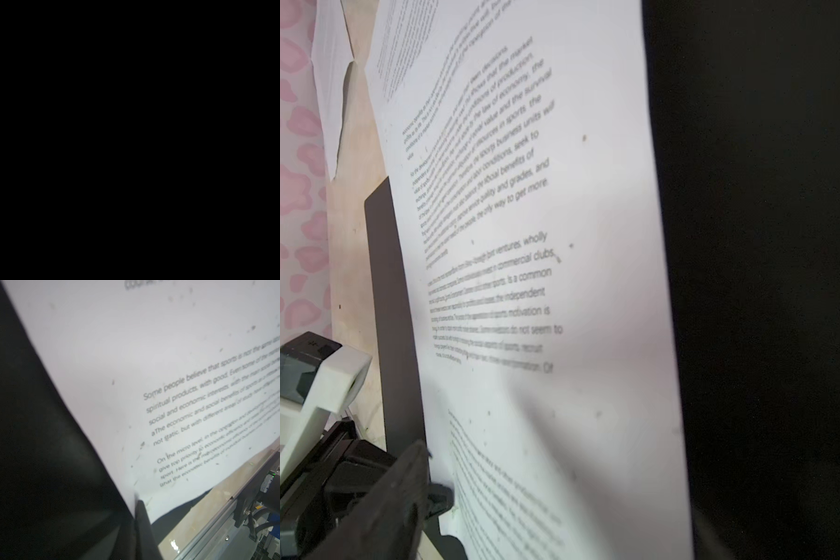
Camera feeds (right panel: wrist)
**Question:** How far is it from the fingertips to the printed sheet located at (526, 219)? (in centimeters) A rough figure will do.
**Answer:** around 7 cm

